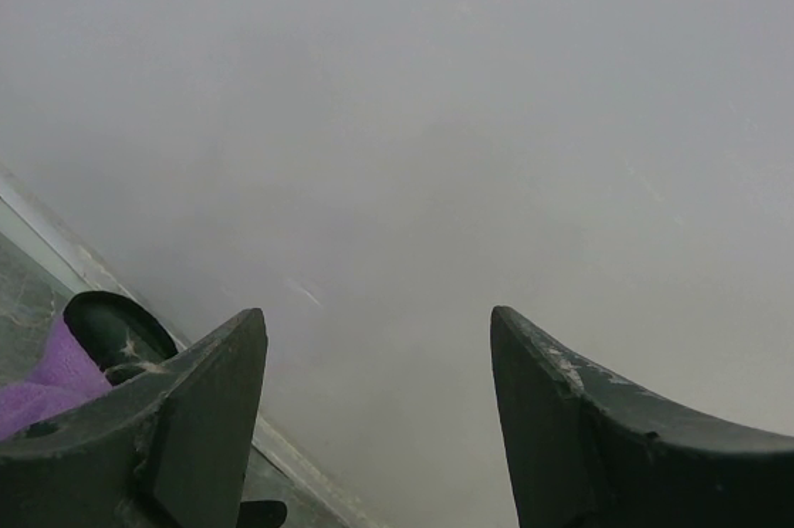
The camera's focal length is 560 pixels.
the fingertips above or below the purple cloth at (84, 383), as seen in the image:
above
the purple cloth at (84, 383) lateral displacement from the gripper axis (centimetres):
left by 16.0
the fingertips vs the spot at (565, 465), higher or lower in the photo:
higher
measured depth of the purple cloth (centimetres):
29.8
